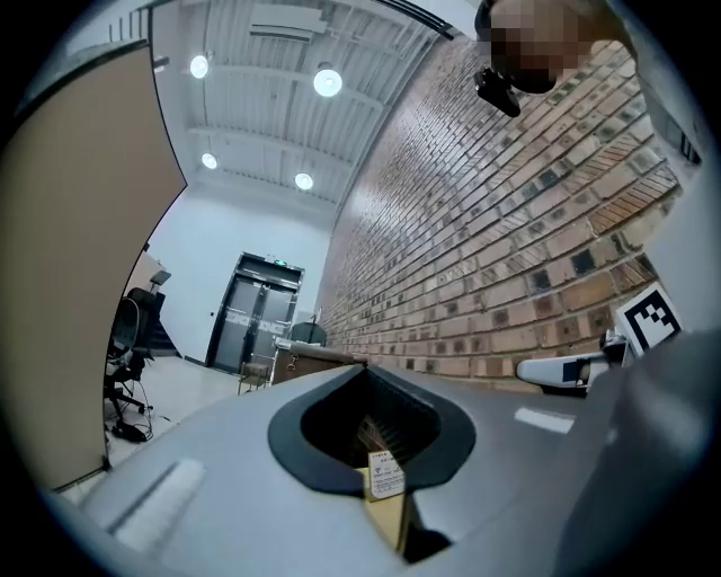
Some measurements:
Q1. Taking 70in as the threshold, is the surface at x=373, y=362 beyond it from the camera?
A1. No.

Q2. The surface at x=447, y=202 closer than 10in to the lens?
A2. No.

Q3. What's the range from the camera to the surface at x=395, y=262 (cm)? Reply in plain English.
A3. The camera is separated from the surface at x=395, y=262 by 98.1cm.

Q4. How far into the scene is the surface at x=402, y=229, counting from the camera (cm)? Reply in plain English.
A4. The z-distance from the camera to the surface at x=402, y=229 is 100.4cm.

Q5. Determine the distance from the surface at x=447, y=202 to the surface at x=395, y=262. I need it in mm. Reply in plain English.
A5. The distance separating the surface at x=447, y=202 and the surface at x=395, y=262 is roughly 432mm.

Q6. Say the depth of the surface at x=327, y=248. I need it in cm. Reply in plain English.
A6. The distance from the camera to the surface at x=327, y=248 is 546.0cm.

